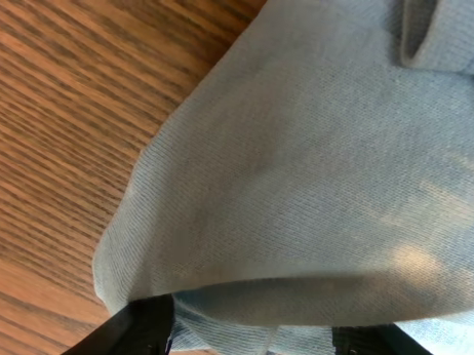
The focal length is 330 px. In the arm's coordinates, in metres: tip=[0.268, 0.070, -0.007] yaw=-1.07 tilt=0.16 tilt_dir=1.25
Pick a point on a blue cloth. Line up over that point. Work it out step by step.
Blue cloth: pixel (354, 190)
Going straight down, the gripper lands at: (251, 303)
Offset right in the image ≈ 0.025 m
Offset up in the image ≈ 0.037 m
Image right, in the arm's axes = (cos(yaw), sin(yaw)) = (cos(-1.07), sin(-1.07)) = (0.480, -0.877)
Image up, in the arm's axes = (-sin(yaw), cos(yaw)) = (0.877, 0.480)
Move = offset right × image right + offset up × image up = 0.025 × (0.480, -0.877) + 0.037 × (0.877, 0.480) = (0.044, -0.004) m
Goal = tip + move = (0.268, 0.070) + (0.044, -0.004) = (0.312, 0.066) m
Distance to move = √(0.044² + (-0.004)²) = 0.044 m
Lined up already (within 0.02 m)? 0.044 ≥ 0.02, so no
